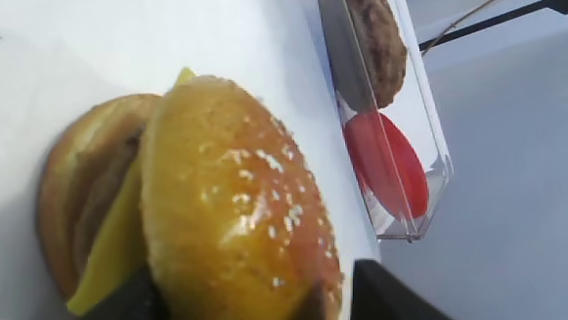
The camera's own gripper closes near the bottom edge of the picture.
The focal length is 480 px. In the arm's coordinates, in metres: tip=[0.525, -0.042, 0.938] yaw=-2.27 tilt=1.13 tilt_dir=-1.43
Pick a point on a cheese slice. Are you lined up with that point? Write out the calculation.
Cheese slice: at (119, 249)
Where the gripper would land if lowered vertically: (260, 313)
Gap right in the image ≈ -0.023 m
Gap up in the image ≈ 0.017 m
Image right, in the arm's axes = (cos(yaw), sin(yaw)) = (cos(-2.27), sin(-2.27)) = (-0.644, -0.765)
Image up, in the arm's axes = (-sin(yaw), cos(yaw)) = (0.765, -0.644)
Move = gap right * image right + gap up * image up = -0.023 * (-0.644, -0.765) + 0.017 * (0.765, -0.644) = (0.028, 0.007) m
Target = tip + move = (0.525, -0.042) + (0.028, 0.007) = (0.553, -0.035) m
Distance to move = sqrt(0.028^2 + 0.007^2) = 0.029 m
Lined up (within 0.02 m)? 0.029 >= 0.02, so no
